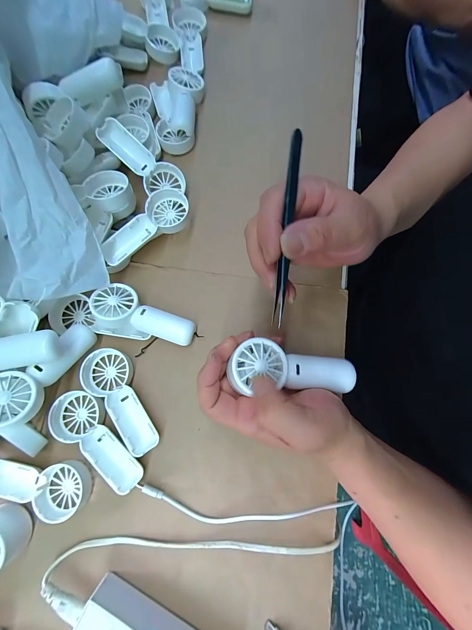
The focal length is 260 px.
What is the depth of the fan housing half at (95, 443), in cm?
26.2
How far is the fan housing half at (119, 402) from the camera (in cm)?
27.0
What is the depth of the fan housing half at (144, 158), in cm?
31.5
